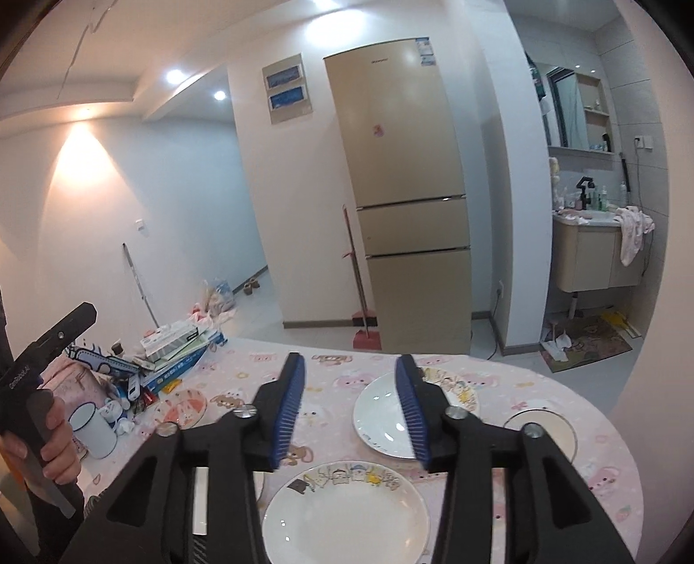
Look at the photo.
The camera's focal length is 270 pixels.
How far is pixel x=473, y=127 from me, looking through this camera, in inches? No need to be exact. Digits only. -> 54
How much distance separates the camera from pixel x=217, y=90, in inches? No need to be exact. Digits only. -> 78
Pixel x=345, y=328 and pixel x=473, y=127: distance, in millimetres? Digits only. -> 1725
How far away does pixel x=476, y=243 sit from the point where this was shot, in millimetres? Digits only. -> 1655
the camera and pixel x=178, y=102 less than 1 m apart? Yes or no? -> No.
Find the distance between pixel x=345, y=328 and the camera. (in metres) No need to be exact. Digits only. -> 2.11
